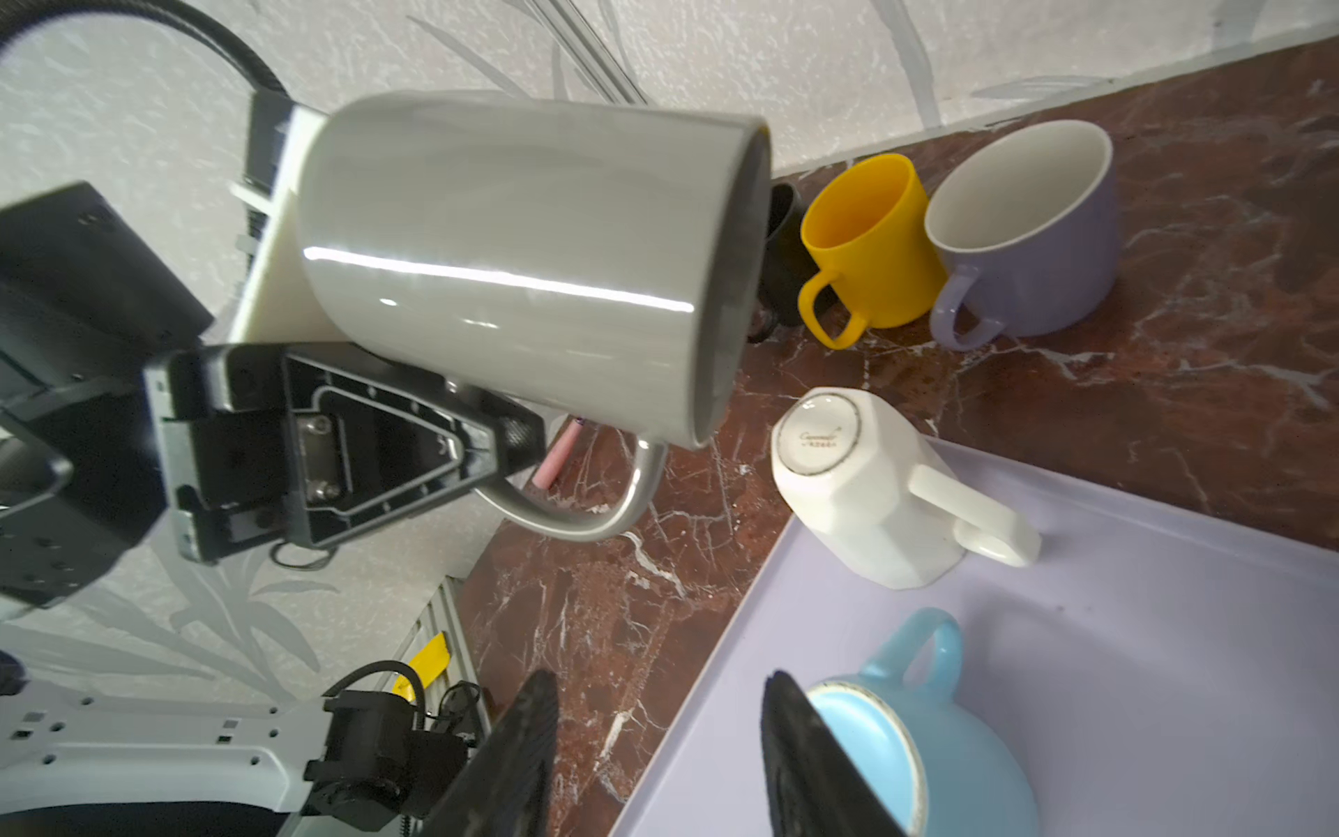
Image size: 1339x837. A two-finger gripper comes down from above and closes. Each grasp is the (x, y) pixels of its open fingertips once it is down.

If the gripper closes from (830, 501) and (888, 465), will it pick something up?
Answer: No

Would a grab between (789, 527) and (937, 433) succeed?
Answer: Yes

